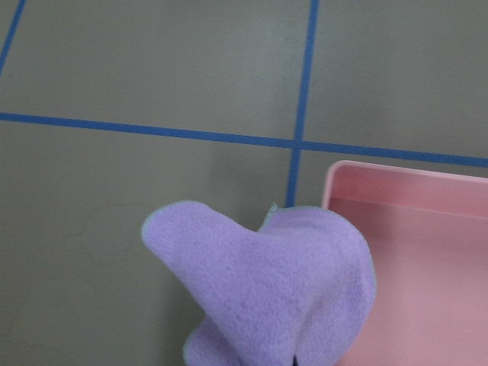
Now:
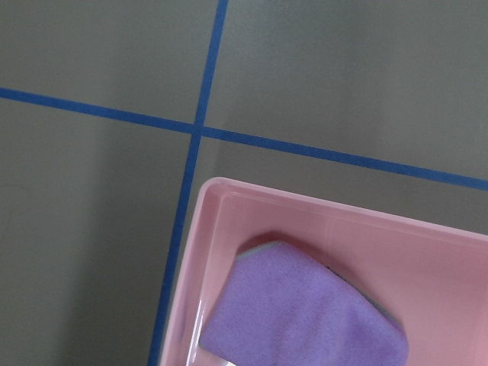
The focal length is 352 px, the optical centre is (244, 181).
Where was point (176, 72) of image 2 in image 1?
[275, 99]
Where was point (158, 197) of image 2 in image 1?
[266, 204]
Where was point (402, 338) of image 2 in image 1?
out of view
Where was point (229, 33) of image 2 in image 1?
[317, 64]
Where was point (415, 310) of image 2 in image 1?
out of view
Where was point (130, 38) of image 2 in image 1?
[235, 76]
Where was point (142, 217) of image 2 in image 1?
[253, 223]
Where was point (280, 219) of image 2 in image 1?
[382, 218]
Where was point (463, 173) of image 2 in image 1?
out of view
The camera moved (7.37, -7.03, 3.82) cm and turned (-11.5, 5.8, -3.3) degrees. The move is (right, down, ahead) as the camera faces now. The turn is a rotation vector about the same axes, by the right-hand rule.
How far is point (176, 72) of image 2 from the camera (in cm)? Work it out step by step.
In image 1: (275, 99)
Lens distortion: small
Without the rotation = (275, 99) rotated by (11.5, -5.8, 3.3) degrees = (247, 21)
Disparity in x = 247 − 176 = 71 px
Pixels from centre = 247 − 244 = 3 px
Depth = (focal length × move right − pixels from centre × move ahead) ÷ disparity = (352 × 7.37 − 3 × 3.82) ÷ 71 = (2594.24 − 11.46) ÷ 71 = 2582.78 ÷ 71 = 36.4 cm
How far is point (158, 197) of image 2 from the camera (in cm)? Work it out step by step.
In image 1: (266, 204)
Lens distortion: small
Without the rotation = (266, 204) rotated by (11.5, -5.8, 3.3) degrees = (231, 133)
Disparity in x = 231 − 158 = 73 px
Pixels from centre = 231 − 244 = -13 px
Depth = (focal length × move right − pixels from centre × move ahead) ÷ disparity = (352 × 7.37 − (-13) × 3.82) ÷ 73 = (2594.24 − (-49.66)) ÷ 73 = 2643.9 ÷ 73 = 36.2 cm
